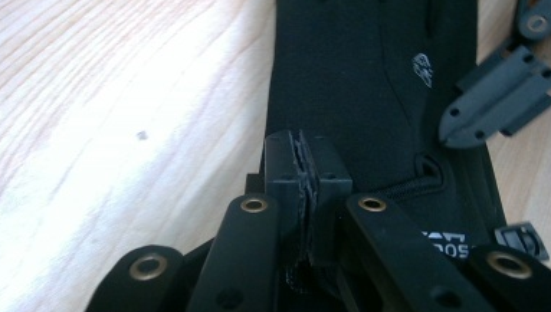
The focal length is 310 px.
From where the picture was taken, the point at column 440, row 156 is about 4.4 in away.
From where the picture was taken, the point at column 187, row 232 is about 4.4 in away.
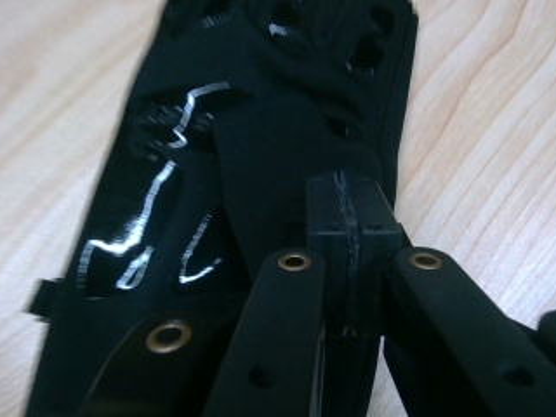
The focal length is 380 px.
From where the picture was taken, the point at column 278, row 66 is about 5.0 in away.
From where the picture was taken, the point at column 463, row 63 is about 5.5 in away.
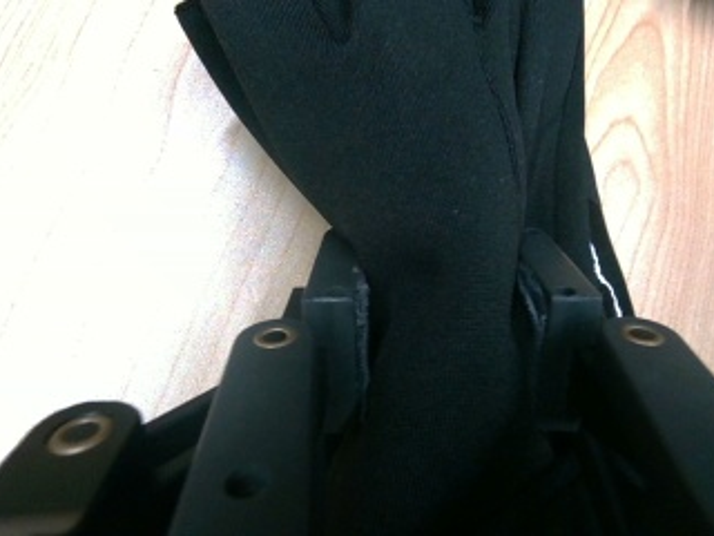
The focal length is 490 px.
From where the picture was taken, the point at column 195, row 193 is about 4.6 in away.
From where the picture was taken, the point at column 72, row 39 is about 5.0 in away.
